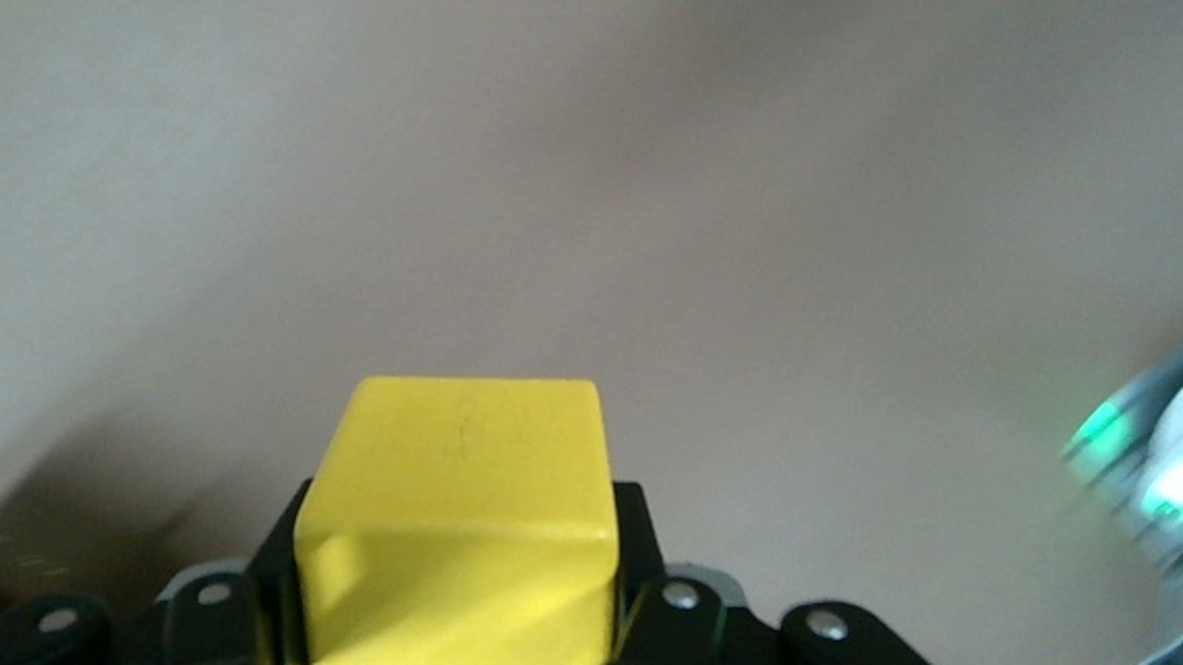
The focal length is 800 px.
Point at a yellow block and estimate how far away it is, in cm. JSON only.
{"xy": [456, 527], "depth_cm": 12.1}
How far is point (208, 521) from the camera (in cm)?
55.4
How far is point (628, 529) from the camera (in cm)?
13.5
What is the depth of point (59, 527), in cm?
54.3
